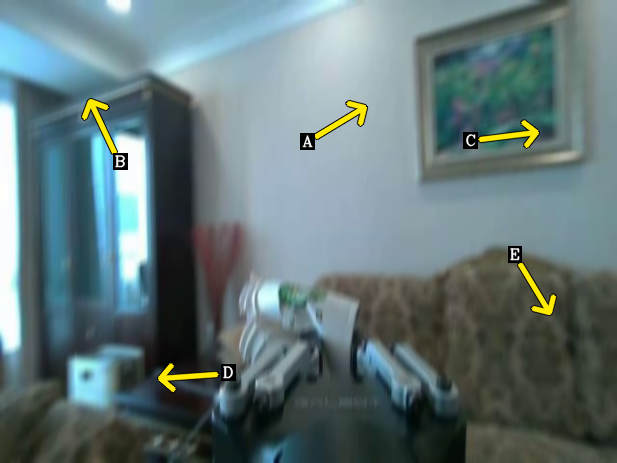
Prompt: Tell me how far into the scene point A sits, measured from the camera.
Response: 2.06 metres

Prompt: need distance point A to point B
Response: 2.14 metres

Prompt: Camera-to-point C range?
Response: 1.68 metres

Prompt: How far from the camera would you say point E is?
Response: 1.40 metres

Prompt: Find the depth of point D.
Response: 1.93 metres

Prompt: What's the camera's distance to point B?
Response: 2.46 metres

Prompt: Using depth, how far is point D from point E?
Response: 2.12 metres

